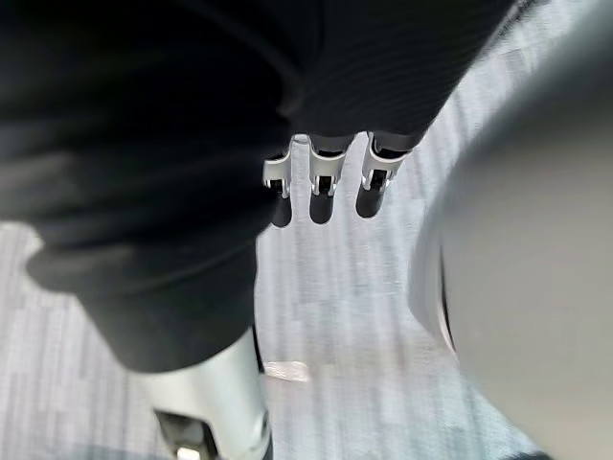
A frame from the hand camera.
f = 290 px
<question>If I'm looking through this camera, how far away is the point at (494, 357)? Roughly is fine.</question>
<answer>0.10 m</answer>
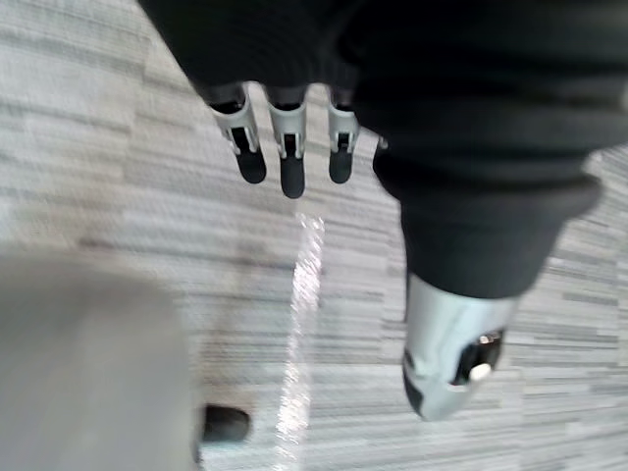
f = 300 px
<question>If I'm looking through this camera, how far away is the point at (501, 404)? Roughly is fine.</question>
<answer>0.72 m</answer>
